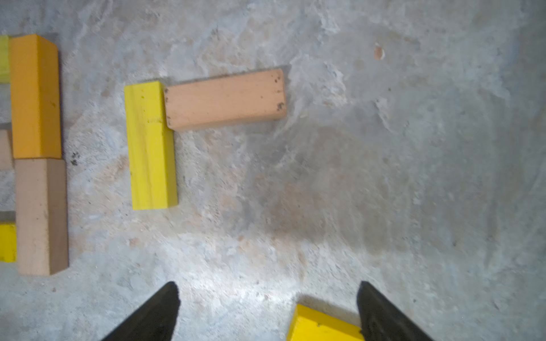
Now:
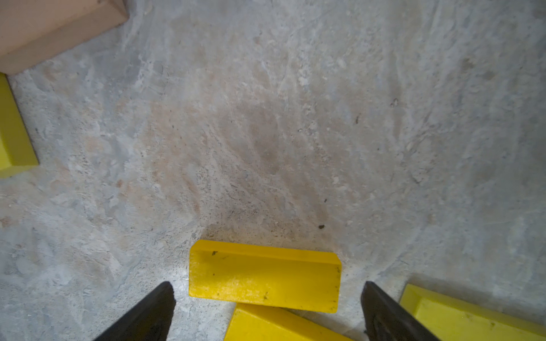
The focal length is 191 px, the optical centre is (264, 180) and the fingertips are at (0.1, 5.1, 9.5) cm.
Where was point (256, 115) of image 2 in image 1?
[371, 216]
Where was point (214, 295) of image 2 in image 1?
out of view
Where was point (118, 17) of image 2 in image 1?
[280, 116]
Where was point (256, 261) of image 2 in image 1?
out of view
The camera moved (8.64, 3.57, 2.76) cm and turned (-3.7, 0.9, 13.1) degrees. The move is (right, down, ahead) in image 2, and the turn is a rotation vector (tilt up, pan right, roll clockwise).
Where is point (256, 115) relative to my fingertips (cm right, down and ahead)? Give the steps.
Match in image 1: (371, 216)
Lens distortion: small
Corrected for the turn = (371, 216) rotated by (3.7, -0.9, -13.1) degrees = (370, 179)
Shift in x = 370 - 256 = 114 px
Pixels from centre = 370 - 264 = 106 px
Depth = (focal length * move right - pixels from centre * move ahead) / shift = (191 * 8.64 - 106 * 2.76) / 114 = (1650.24 - 292.56) / 114 = 1357.68 / 114 = 11.9 cm
Right of the camera ≈ -0.5 cm
Down from the camera ≈ -3.8 cm
Offset = (right, down, depth) - fingertips = (-0.5, -3.8, 11.9) - (0.1, 5.1, 9.5) = (-0.6, -8.9, 2.4) cm
If I closed now, would that point be between the fingertips? no
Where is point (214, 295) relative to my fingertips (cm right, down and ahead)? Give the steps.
Match in image 1: out of view, so can't triangulate
Estimated depth ≈ 11.8 cm
Right of the camera ≈ -3.1 cm
Down from the camera ≈ 6.6 cm
Offset = (right, down, depth) - fingertips = (-3.1, 6.6, 11.8) - (0.1, 5.1, 9.5) = (-3.2, 1.5, 2.3) cm
If I closed now, would that point be between the fingertips? no
